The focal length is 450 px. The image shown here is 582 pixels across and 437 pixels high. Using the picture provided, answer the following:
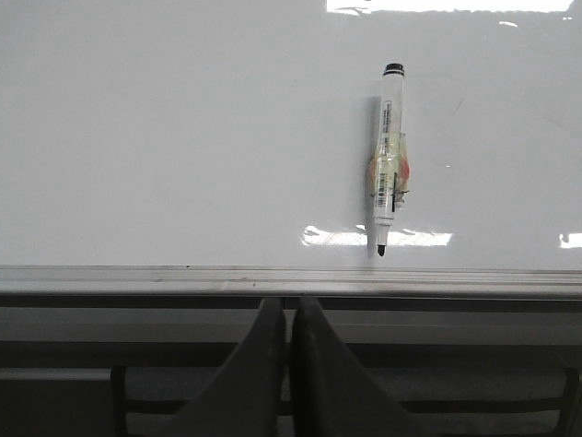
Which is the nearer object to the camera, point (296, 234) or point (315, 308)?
point (315, 308)

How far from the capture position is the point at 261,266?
1.062ft

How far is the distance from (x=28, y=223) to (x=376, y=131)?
0.26m

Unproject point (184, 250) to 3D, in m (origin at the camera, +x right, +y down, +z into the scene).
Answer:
(-0.075, 0.022, 0.322)

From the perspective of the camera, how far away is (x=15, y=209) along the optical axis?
320mm

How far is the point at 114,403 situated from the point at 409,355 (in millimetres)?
254

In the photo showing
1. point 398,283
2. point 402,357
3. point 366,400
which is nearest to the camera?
point 366,400

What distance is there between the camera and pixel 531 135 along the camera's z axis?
1.133 ft

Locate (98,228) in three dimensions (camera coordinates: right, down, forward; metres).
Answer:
(-0.136, 0.007, 0.322)

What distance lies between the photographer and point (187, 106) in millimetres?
339

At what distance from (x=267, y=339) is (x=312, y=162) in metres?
0.26

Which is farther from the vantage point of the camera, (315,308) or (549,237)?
(549,237)

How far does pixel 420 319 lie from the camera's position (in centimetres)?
34.5

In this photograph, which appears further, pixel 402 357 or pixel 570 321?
pixel 402 357

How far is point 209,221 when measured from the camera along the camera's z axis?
12.85 inches

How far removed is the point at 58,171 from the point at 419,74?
0.912 ft

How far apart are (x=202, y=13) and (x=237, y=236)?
0.583 feet

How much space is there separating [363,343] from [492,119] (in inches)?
7.99

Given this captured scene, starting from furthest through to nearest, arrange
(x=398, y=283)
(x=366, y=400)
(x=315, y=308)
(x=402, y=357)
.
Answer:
(x=402, y=357), (x=398, y=283), (x=315, y=308), (x=366, y=400)

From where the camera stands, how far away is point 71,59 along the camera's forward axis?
34.1cm

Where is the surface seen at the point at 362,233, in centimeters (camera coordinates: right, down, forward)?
(5.2, 1.1, 33.1)

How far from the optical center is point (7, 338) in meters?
0.35

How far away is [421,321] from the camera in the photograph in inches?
13.65
